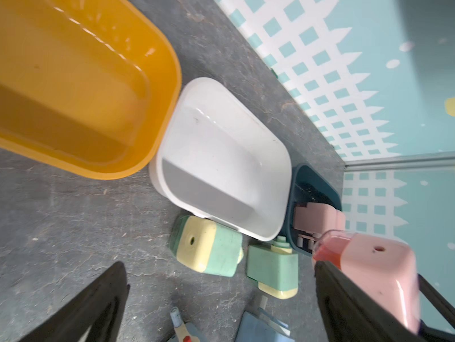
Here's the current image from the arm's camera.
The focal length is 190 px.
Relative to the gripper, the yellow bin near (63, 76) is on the left.
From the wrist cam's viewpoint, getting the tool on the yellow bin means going up.
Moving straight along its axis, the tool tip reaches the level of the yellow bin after 6.3 in.
